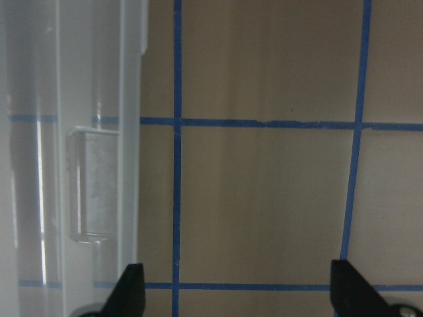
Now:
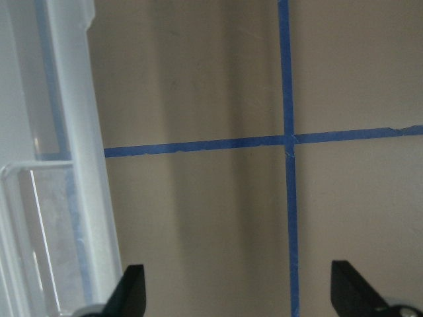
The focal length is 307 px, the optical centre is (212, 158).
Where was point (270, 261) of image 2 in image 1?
[158, 219]
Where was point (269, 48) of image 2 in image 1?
[164, 47]
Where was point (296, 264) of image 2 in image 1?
[179, 223]
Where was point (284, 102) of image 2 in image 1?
[174, 91]
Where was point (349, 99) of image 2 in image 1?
[225, 94]
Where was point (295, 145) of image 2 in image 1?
[182, 126]
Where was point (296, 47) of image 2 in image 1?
[185, 49]
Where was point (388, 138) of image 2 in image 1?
[254, 128]
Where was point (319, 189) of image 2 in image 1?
[199, 164]
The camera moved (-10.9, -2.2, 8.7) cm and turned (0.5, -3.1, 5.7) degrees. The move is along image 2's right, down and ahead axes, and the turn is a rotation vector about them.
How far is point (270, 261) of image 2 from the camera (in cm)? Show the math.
In image 1: (158, 219)
Lens distortion: small
With the camera's turn undone = (158, 219) rotated by (-0.5, 3.1, -5.7) degrees = (181, 226)
Parallax in x = 181 - 270 = -89 px
Pixels from centre = 181 - 212 = -31 px
Depth = (focal length * move right - pixels from centre * move ahead) / parallax = (307 * (-10.9) - (-31) * 8.7) / (-89) = (-3346.3 - (-269.7)) / (-89) = -3076.6 / (-89) = 34.6 cm
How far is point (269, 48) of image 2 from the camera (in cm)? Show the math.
In image 1: (164, 47)
Lens distortion: small
With the camera's turn undone = (164, 47) rotated by (-0.5, 3.1, -5.7) degrees = (170, 55)
Parallax in x = 170 - 269 = -99 px
Pixels from centre = 170 - 212 = -42 px
Depth = (focal length * move right - pixels from centre * move ahead) / parallax = (307 * (-10.9) - (-42) * 8.7) / (-99) = (-3346.3 - (-365.4)) / (-99) = -2980.9 / (-99) = 30.1 cm
